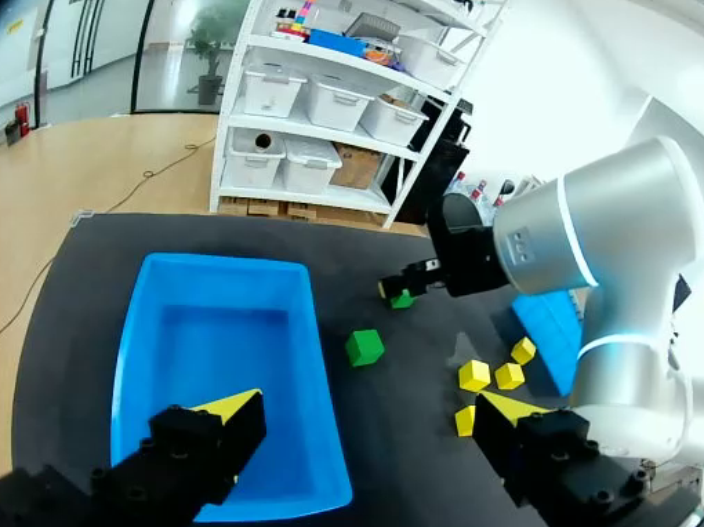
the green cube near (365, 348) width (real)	40 millimetres
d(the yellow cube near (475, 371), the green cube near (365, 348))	150 millimetres
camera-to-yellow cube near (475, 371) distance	345 millimetres
